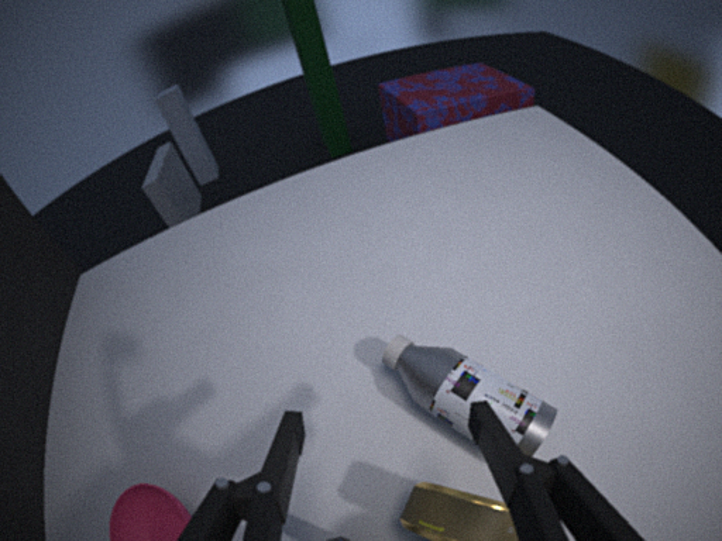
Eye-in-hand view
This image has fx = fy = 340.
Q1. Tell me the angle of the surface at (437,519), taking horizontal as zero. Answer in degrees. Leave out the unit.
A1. 27

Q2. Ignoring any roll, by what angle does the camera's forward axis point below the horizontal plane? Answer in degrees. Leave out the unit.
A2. 49

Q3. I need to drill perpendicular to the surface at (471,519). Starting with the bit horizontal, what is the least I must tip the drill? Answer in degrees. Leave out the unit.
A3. 90

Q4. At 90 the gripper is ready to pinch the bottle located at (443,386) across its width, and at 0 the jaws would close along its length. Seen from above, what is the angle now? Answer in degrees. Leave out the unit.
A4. 43

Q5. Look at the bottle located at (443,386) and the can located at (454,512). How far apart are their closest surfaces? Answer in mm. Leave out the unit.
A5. 31

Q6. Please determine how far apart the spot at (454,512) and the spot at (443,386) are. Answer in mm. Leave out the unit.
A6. 98

